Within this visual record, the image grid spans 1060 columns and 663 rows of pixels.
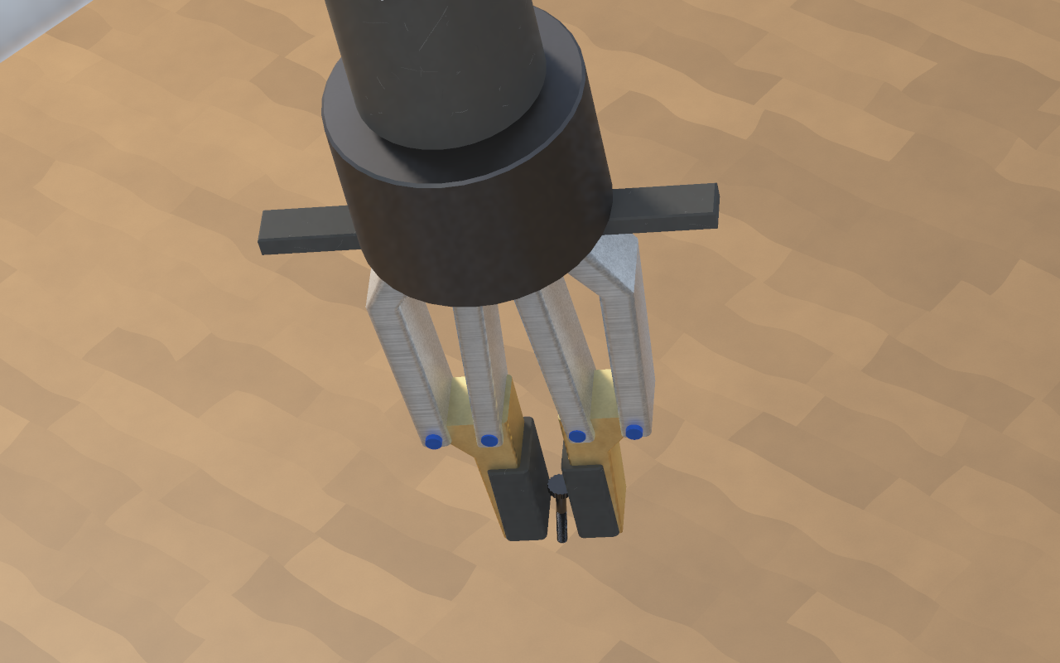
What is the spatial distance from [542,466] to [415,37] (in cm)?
19.3

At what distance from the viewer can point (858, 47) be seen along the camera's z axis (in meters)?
2.34

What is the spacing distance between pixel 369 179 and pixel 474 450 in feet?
0.41

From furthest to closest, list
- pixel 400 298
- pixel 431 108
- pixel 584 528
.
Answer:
pixel 584 528, pixel 400 298, pixel 431 108

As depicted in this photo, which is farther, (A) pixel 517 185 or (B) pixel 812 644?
(B) pixel 812 644

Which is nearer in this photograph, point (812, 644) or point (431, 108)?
point (431, 108)

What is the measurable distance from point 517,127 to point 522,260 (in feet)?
0.11

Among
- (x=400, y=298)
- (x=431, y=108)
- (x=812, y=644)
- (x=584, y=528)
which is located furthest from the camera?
(x=812, y=644)

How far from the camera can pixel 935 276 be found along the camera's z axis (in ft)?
7.14

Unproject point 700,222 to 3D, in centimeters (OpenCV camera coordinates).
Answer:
(4.2, -2.7, 90.2)

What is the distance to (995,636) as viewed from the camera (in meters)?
1.97

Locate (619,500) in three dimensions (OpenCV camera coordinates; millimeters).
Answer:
(24, 45, 989)

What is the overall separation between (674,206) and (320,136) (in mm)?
1466

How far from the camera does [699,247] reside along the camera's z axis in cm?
222.6

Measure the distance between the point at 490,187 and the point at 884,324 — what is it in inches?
51.65

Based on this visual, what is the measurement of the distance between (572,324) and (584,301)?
125.9cm

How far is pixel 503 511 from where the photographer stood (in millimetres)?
989

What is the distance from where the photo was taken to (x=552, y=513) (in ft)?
6.84

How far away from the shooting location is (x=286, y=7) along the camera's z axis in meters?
2.46

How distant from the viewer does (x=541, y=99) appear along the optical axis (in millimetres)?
872

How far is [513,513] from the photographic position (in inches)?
38.93

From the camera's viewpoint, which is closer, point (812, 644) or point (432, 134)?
point (432, 134)

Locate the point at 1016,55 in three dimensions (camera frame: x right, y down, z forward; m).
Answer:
(0.306, -0.174, 2.309)
